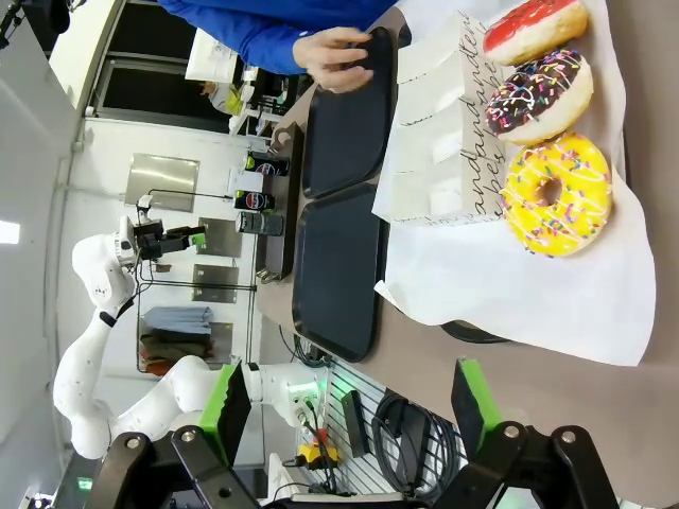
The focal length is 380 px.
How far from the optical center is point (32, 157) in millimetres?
2439

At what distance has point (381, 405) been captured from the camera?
28.17 inches

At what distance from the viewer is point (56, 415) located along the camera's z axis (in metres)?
3.011

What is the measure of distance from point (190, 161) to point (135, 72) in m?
1.298

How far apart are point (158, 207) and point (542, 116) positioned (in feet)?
13.282

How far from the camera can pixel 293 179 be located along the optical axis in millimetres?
889

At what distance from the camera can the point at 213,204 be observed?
12.803 feet

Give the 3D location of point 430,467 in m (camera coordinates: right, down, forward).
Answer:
(0.155, 0.354, 0.587)

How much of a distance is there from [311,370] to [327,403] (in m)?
0.106

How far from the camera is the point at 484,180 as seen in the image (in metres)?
0.304

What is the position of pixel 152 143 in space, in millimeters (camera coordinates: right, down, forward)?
(-2002, -1262, 3627)

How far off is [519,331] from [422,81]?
0.262 m

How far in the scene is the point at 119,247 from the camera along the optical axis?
775mm

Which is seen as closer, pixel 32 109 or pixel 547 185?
pixel 547 185

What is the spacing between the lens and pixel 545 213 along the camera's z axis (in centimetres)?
24.1

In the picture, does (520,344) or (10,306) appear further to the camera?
(10,306)

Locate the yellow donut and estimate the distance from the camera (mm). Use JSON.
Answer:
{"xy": [554, 193], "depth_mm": 244}

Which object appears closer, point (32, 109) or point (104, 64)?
point (32, 109)
